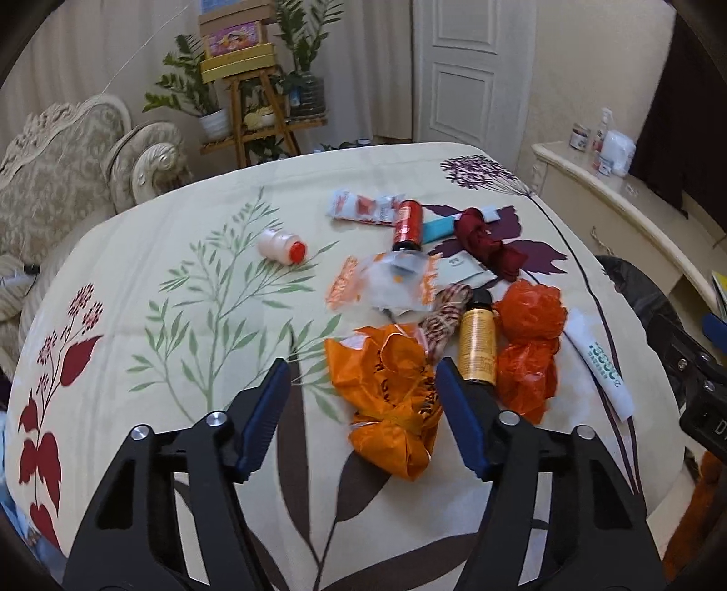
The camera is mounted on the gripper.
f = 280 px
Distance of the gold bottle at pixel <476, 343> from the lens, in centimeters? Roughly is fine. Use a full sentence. The camera sees the gold bottle at pixel <476, 343> at a depth of 15 centimeters.
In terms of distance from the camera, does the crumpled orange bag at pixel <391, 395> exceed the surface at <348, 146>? No
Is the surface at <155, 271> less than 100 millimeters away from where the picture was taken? No
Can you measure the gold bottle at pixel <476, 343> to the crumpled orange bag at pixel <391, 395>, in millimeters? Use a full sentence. The vector from the gold bottle at pixel <476, 343> to the crumpled orange bag at pixel <391, 395> has a length of 57 millimeters.
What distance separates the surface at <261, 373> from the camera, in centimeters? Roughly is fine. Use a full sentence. The surface at <261, 373> lies at roughly 16 centimeters from the camera.
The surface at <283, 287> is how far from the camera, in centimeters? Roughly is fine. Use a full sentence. From the lens, the surface at <283, 287> is about 21 centimeters away.
